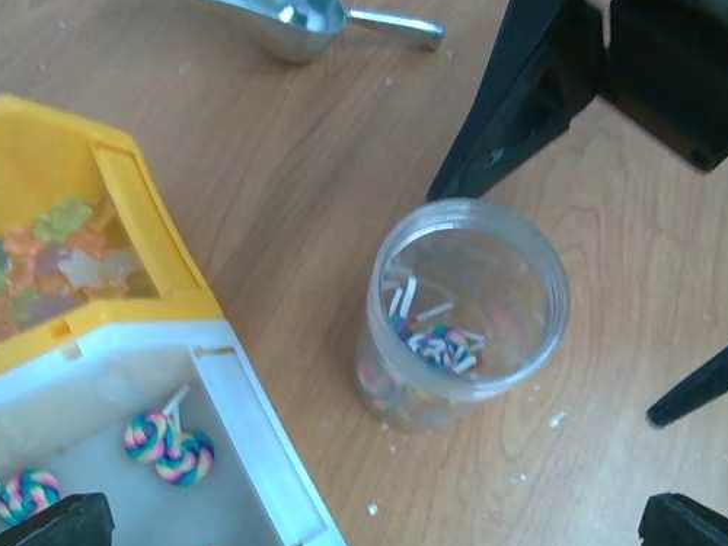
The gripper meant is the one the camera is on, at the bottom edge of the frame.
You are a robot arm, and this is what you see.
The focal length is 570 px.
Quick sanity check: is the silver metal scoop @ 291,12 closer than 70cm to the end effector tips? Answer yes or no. Yes
